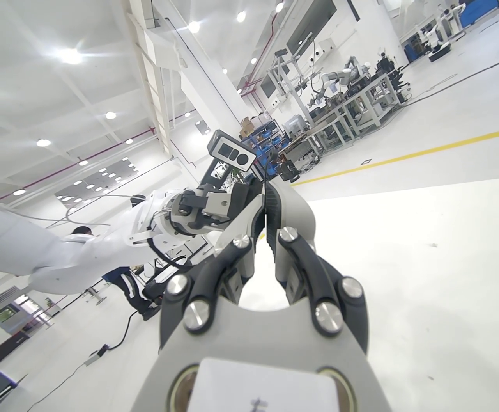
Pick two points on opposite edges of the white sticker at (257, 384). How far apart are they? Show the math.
Real size ≈ 3.5 cm
Opposite edges: (195, 384), (335, 384)
Apparent size = 335 − 195 = 140 px
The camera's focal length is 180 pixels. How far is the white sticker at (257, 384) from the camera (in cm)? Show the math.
Depth = focal length × real size ÷ apparent size = 180 × 3.5 ÷ 140 = 4.5 cm
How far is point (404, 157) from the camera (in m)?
1.925
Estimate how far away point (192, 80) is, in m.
4.158
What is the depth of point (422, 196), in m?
0.390
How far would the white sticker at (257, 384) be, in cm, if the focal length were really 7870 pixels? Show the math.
Depth = focal length × real size ÷ apparent size = 7870 × 3.5 ÷ 140 = 196.8 cm
